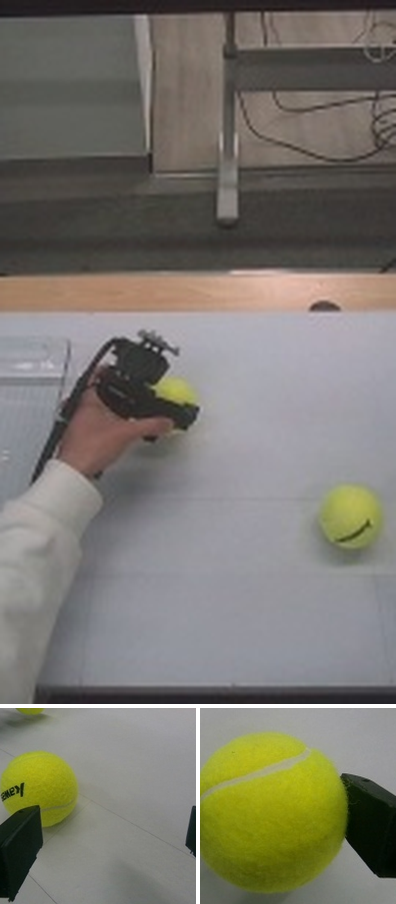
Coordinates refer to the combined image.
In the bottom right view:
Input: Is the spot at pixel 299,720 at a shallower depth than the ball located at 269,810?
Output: no
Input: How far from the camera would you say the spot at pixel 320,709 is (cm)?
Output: 17.2 centimeters
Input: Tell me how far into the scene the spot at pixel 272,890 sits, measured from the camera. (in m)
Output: 0.090 meters
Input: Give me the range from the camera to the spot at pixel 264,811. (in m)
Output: 0.077 meters
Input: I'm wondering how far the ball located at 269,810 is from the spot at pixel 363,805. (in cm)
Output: 4.1 centimeters
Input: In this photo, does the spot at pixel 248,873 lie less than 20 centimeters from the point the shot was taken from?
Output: yes
